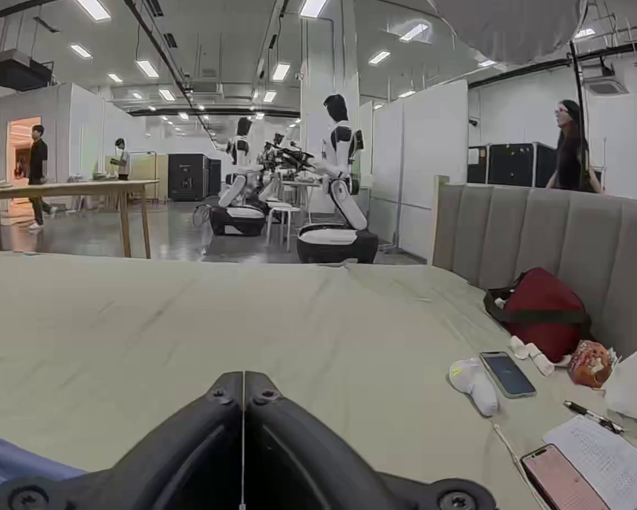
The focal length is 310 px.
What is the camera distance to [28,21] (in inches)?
133.75

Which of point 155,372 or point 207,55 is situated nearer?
point 155,372

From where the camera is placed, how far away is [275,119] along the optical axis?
7.379 m

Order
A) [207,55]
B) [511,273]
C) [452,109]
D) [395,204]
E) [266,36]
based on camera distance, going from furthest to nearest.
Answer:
[207,55]
[266,36]
[395,204]
[452,109]
[511,273]

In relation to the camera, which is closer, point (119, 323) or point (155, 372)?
point (155, 372)

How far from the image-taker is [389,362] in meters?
0.561

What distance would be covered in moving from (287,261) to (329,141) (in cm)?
117.6

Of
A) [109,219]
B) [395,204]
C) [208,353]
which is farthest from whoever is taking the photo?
[109,219]

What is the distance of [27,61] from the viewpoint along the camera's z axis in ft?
11.515

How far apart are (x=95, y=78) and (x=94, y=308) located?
334.21 inches

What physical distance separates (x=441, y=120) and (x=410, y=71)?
626.6 centimetres

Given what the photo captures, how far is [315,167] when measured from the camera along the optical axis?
245.3cm

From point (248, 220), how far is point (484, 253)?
10.631ft

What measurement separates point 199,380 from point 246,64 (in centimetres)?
876.8

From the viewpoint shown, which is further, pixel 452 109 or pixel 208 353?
pixel 452 109

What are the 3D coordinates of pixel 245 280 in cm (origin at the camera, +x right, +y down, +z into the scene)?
(-22.4, 8.1, 94.3)

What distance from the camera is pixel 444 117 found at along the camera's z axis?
2.710 meters

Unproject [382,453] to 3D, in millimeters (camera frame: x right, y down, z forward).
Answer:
(92, 247, 343)

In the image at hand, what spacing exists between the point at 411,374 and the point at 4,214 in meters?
7.955

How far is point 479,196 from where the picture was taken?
3.280 feet

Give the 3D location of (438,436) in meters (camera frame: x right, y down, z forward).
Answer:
(0.178, 0.247, 0.376)

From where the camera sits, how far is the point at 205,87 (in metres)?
7.115

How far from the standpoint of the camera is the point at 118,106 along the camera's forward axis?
6.140 metres
